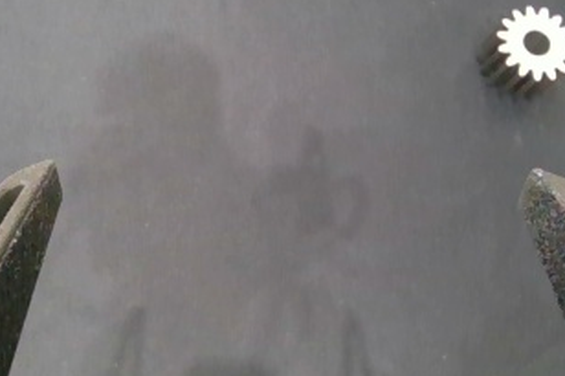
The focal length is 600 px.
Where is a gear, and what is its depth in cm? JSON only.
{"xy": [525, 54], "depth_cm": 31.0}
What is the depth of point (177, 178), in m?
0.313
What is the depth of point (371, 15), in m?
0.339
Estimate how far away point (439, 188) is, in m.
0.318
